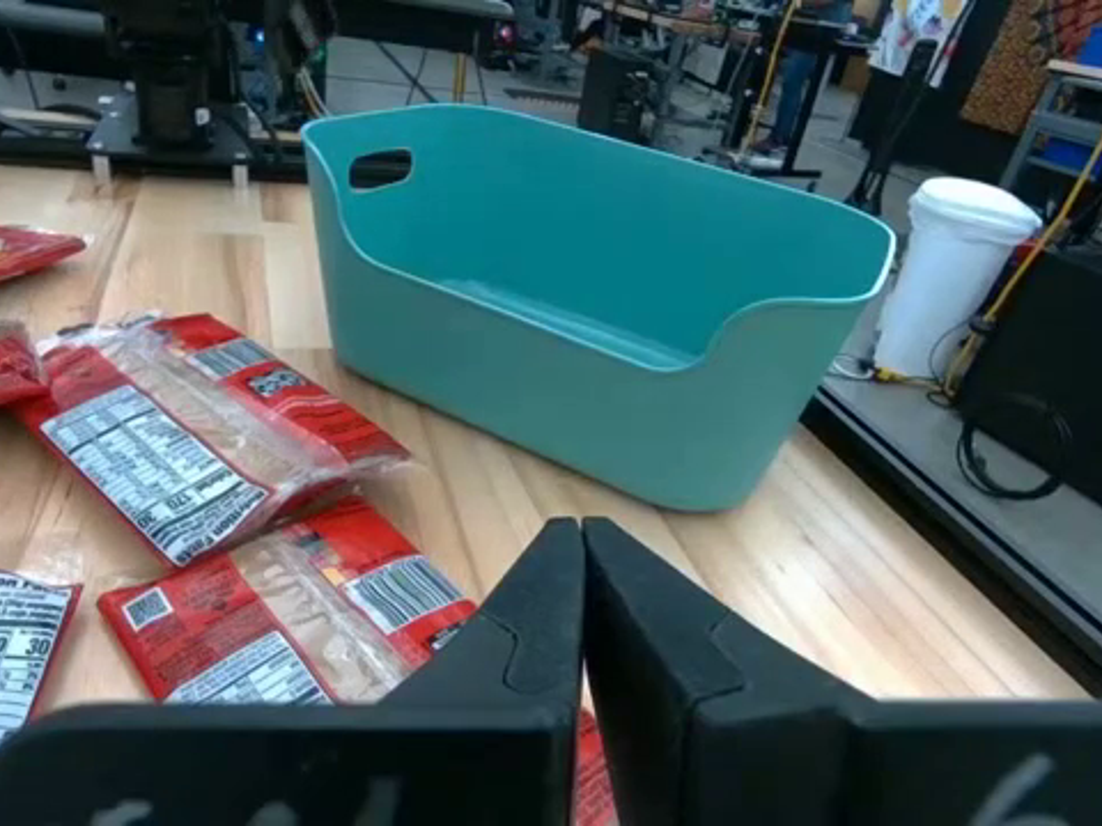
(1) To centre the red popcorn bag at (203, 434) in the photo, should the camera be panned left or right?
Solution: left
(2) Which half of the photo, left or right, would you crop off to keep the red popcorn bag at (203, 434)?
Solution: right
